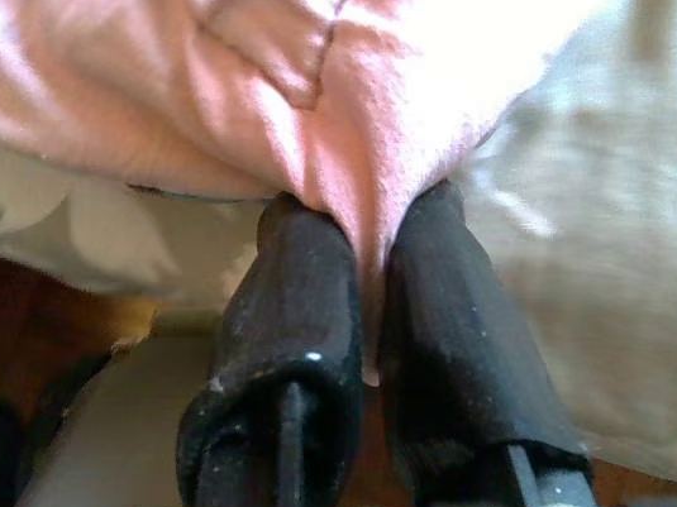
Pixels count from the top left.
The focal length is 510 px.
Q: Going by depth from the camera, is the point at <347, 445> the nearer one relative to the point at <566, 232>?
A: yes
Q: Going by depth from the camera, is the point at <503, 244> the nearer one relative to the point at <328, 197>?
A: no
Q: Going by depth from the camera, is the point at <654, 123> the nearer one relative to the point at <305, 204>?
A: no
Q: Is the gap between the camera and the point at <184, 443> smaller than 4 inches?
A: yes
